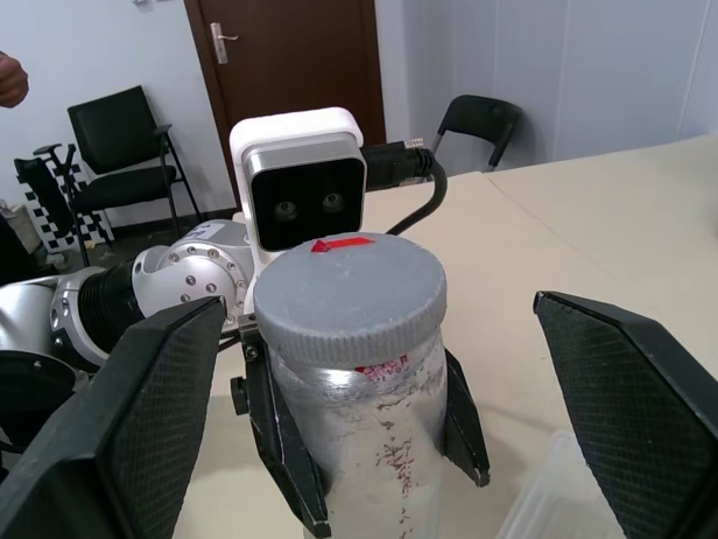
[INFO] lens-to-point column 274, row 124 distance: 16.6cm
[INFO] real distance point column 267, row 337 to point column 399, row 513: 5.9cm
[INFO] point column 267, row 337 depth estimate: 9.7cm
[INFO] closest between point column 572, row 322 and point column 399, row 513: Point column 572, row 322
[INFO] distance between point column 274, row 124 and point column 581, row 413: 13.3cm
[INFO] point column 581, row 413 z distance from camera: 8.6cm
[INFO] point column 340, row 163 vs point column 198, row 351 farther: Point column 340, row 163
